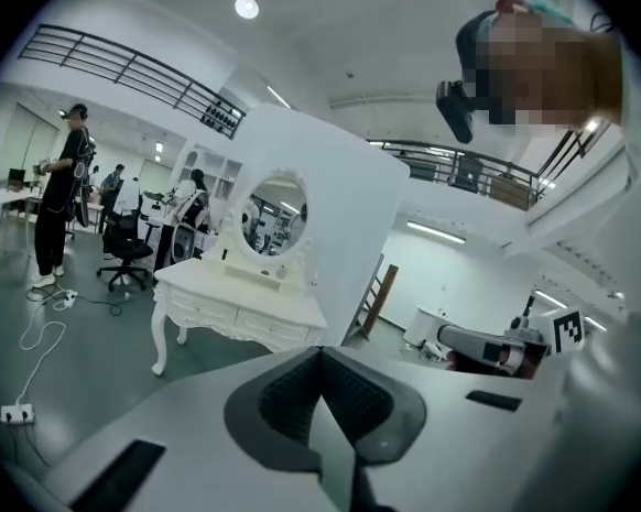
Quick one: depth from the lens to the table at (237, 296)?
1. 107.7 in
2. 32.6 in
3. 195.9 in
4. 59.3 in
2. 32.6 in
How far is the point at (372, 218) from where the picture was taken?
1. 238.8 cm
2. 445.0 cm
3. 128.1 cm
3. 128.1 cm
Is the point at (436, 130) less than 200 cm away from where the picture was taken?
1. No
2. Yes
1. No
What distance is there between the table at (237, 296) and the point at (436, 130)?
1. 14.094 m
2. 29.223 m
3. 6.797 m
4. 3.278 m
3. 6.797 m
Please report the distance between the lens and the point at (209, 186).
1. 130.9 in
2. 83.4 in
2. 83.4 in
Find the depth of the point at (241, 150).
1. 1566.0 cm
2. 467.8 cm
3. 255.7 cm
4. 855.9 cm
3. 255.7 cm
